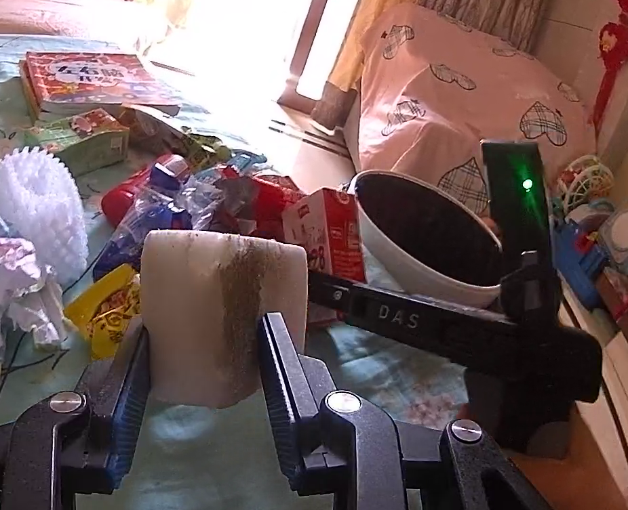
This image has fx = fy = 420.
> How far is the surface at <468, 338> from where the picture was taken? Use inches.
6.2 inches, roughly.
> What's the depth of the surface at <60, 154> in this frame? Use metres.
That's 0.271 metres.
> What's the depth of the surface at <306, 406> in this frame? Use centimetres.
Estimated at 8.3 centimetres.
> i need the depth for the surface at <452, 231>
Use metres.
I'd say 0.519 metres.
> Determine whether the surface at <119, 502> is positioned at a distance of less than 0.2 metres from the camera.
yep
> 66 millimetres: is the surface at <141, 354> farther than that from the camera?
yep
